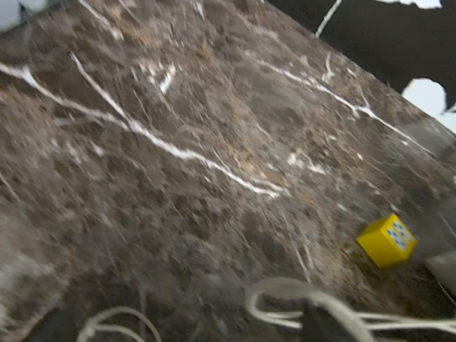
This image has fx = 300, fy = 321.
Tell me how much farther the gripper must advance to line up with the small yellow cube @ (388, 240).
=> 13.7 cm
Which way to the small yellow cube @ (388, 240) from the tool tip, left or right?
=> Right
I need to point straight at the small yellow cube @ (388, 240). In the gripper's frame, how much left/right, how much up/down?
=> 17.3 cm right / 9.5 cm down
